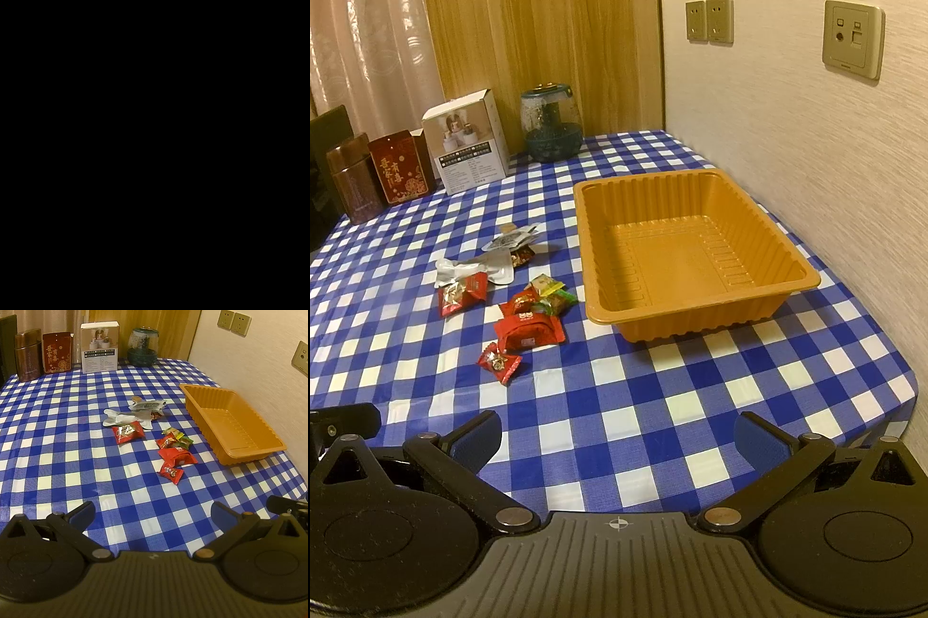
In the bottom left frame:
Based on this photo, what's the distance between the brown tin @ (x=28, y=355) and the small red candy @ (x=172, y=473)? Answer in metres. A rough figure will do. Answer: 0.64
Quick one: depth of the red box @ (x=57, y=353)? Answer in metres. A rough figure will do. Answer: 0.48
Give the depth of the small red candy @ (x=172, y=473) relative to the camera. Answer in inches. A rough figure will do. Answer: 13
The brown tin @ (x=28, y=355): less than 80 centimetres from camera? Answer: Yes.
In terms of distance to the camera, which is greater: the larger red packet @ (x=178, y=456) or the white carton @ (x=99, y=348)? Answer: white carton
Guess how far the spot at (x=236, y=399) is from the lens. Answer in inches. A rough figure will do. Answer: 20
